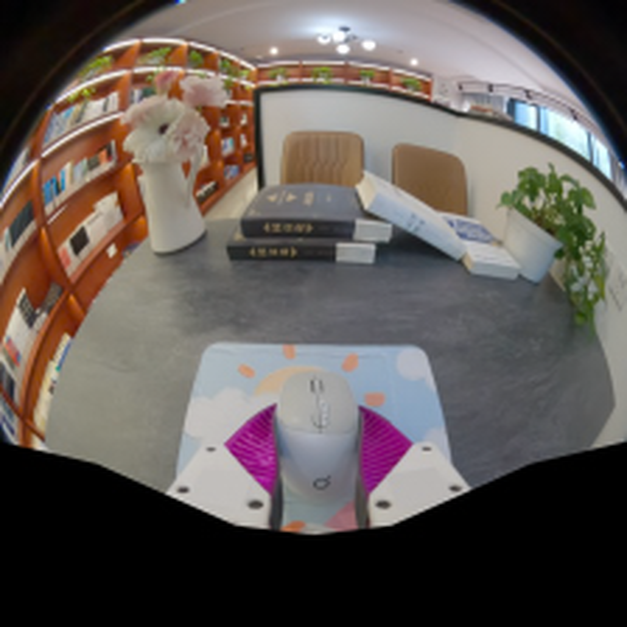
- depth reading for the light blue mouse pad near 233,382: 9.2 inches
